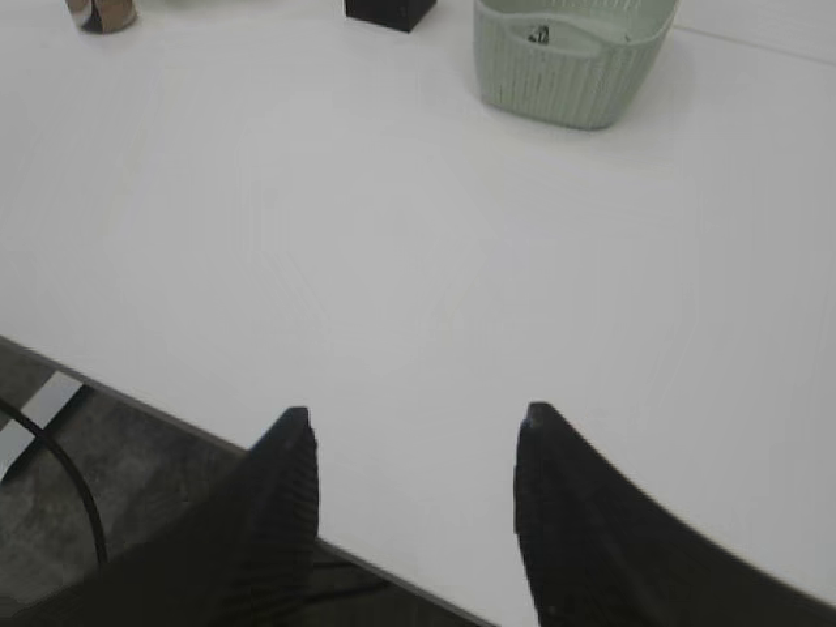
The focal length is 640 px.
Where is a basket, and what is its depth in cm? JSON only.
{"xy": [575, 65], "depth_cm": 48.5}
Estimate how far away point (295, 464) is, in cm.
9.9
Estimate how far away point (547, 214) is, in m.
0.48
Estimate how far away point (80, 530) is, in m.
1.03
